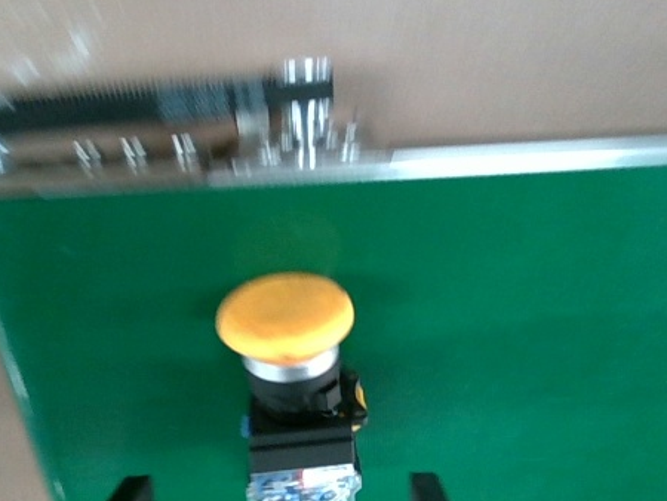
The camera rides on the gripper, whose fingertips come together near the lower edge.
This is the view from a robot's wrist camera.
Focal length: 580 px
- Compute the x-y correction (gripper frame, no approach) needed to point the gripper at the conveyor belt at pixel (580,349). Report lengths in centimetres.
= right 10, then up 4
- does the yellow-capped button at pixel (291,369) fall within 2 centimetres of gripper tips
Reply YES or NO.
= NO
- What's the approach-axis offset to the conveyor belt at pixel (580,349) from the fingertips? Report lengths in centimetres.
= 4
